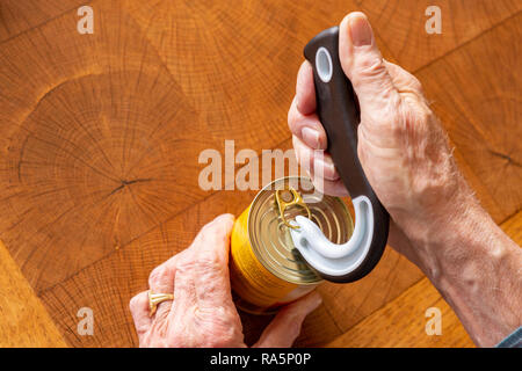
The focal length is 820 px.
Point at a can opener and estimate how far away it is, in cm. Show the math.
Position in the image: (348, 171)
Edge pixels: (330, 29), (350, 279)
Size in pixels = √((350 - 330)² + (279 - 29)²) = 251 px
Actual size ≈ 15.4 cm
Depth = focal length × actual size / size in pixels = 820 × 15.4 / 251 = 50.3 cm
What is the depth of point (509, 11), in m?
0.67
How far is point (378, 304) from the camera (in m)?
0.63
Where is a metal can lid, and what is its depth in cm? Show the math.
Position in the image: (278, 232)
Edge pixels: (259, 260), (332, 196)
Size in pixels = √((332 - 259)² + (260 - 196)²) = 97 px
Actual size ≈ 6.3 cm
Depth = focal length × actual size / size in pixels = 820 × 6.3 / 97 = 53.3 cm
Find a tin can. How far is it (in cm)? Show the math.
Position in the image: (274, 244)
Edge pixels: (241, 308), (313, 188)
Size in pixels = √((313 - 241)² + (308 - 188)²) = 140 px
Actual size ≈ 9.2 cm
Depth = focal length × actual size / size in pixels = 820 × 9.2 / 140 = 53.9 cm
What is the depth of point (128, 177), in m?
0.62
